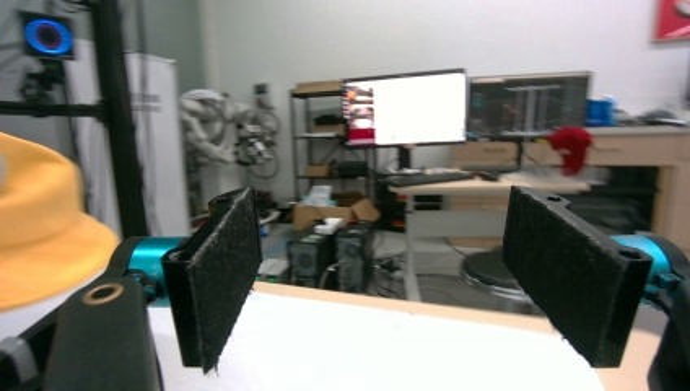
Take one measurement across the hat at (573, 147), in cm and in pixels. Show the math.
Real size ≈ 17.1 cm
Edge pixels: (565, 128), (582, 167)
Apparent size = √((582 − 565)² + (167 − 128)²) = 43 px
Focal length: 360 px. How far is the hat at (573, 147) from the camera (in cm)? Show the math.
Depth = focal length × real size ÷ apparent size = 360 × 17.1 ÷ 43 = 143.2 cm
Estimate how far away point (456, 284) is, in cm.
207.4
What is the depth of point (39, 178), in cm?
25.7
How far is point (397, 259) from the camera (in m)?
2.291
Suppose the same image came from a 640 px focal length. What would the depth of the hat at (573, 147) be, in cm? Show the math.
Depth = focal length × real size ÷ apparent size = 640 × 17.1 ÷ 43 = 254.5 cm
